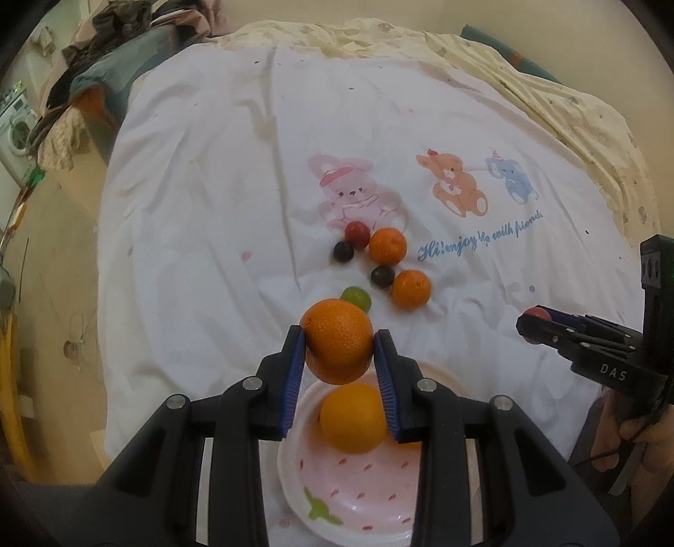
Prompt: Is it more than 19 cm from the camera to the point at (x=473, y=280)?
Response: Yes

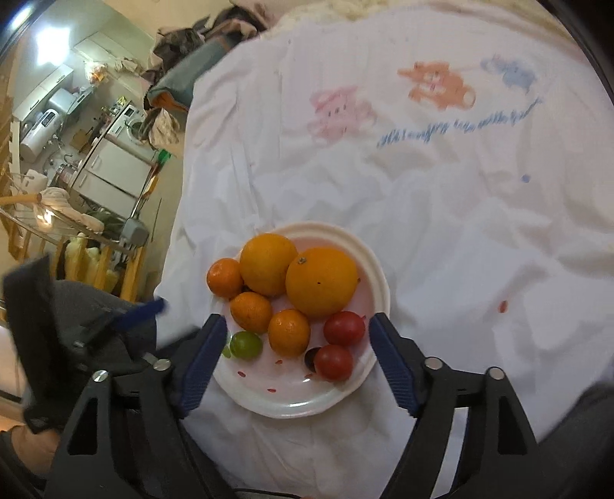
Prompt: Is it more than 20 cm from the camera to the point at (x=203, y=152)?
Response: Yes

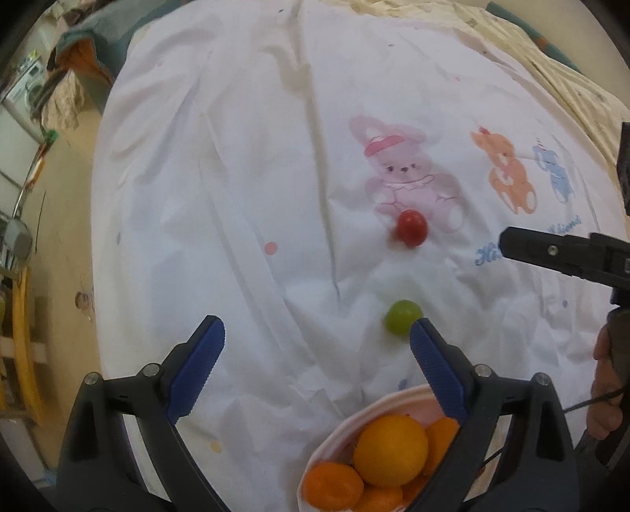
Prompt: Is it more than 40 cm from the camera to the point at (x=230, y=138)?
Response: No

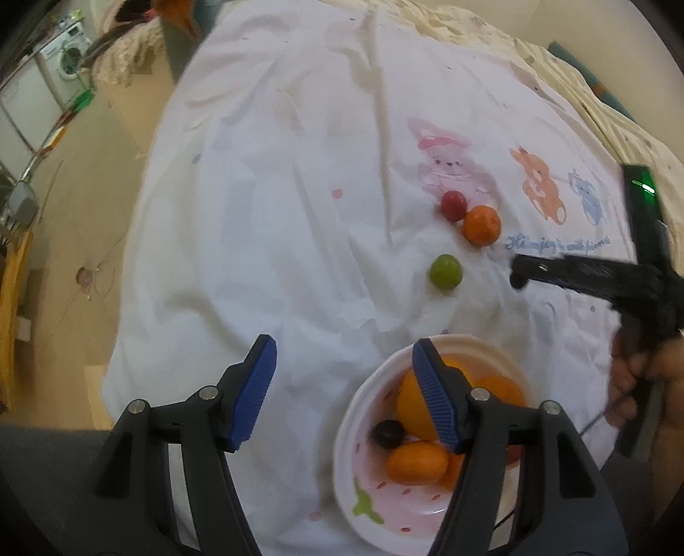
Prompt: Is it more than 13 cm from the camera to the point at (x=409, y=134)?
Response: Yes

